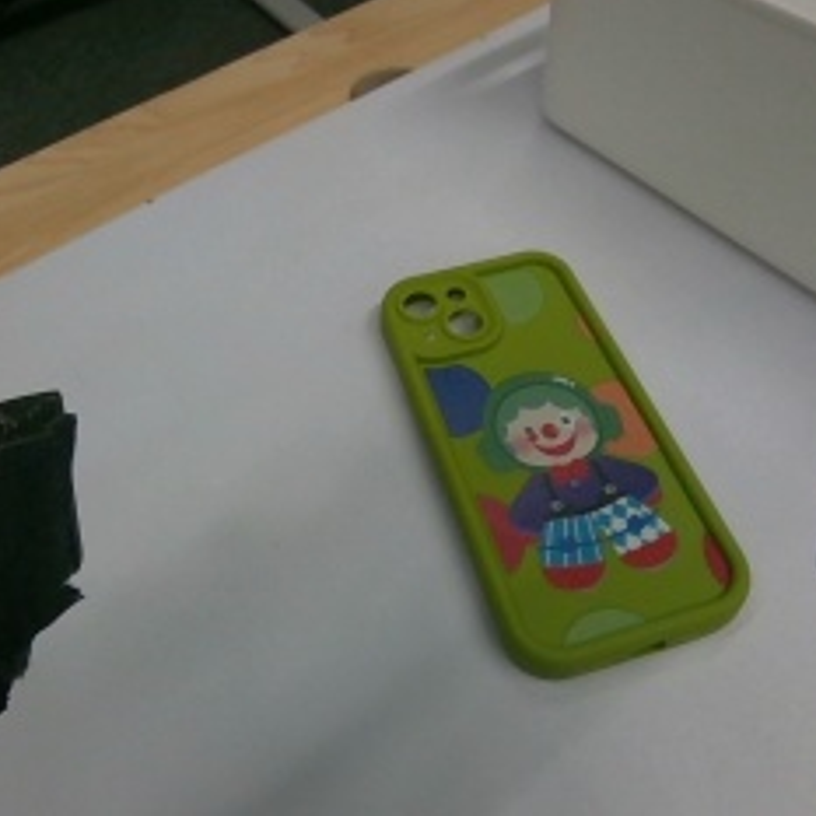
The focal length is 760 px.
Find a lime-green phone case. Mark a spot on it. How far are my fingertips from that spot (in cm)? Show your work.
Where the fingertips would meet: at (443, 447), depth ≈ 11.4 cm
Lime-green phone case: at (607, 558), depth ≈ 22.6 cm
Forward = object depth - fingertip depth = 22.6 - 11.4 = 11.2 cm
Right of the fingertips ≈ 5.9 cm
Down from the fingertips ≈ 4.1 cm
Total distance = √(forward² + right² + down²) = √(11.2² + 5.9² + 4.1²) = 13.3 cm
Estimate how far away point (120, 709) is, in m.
0.216
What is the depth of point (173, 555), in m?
0.242
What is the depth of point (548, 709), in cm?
21.3
